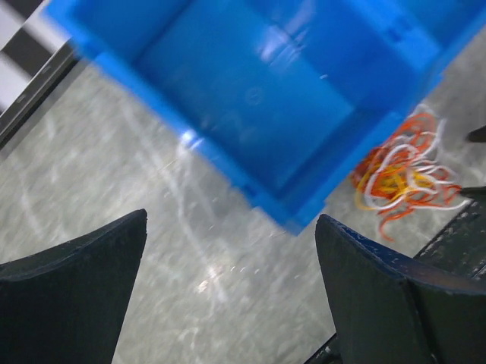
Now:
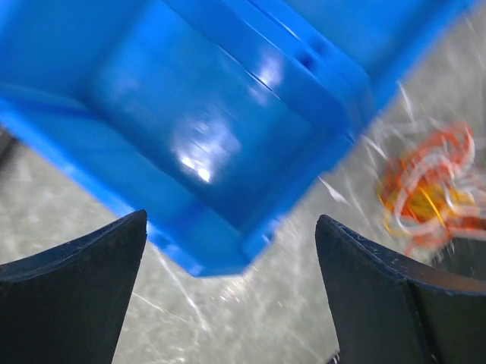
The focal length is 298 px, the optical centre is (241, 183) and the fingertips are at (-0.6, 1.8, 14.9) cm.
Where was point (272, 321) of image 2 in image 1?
[288, 293]
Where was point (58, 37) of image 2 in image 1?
out of view
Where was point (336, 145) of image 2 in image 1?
[383, 125]
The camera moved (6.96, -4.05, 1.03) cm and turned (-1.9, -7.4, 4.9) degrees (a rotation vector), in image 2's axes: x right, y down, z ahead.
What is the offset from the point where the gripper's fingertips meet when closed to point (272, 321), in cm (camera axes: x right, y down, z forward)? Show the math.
In image 1: (288, 293)
Lens distortion: small
Without the rotation = (288, 293) rotated by (1.9, 7.4, -4.9) degrees = (337, 279)
Parallax in x = 337 - 272 = 65 px
Pixels from centre = 337 - 241 = 96 px
Depth = (focal length · move right - pixels from centre · move ahead) / parallax = (298 · 6.96 - 96 · 1.03) / 65 = (2074.08 - 98.88) / 65 = 1975.2 / 65 = 30.4 cm
Right of the camera ≈ 3.2 cm
Down from the camera ≈ 14.2 cm
Offset = (right, down, depth) - fingertips = (3.2, 14.2, 30.4) - (-0.6, 1.8, 14.9) = (3.8, 12.4, 15.5) cm
Between the fingers? no
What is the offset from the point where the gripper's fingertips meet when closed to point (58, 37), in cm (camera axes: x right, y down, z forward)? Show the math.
In image 1: out of view, so can't triangulate
Depth by eye ≈ 21.8 cm
Right of the camera ≈ -13.6 cm
Down from the camera ≈ -10.9 cm
Offset = (right, down, depth) - fingertips = (-13.6, -10.9, 21.8) - (-0.6, 1.8, 14.9) = (-13.0, -12.7, 6.9) cm
Between the fingers? no
